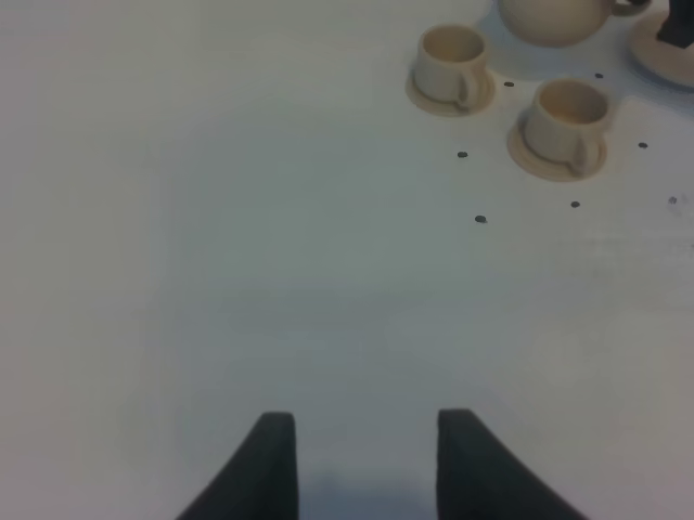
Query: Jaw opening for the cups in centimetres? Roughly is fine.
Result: 5 centimetres
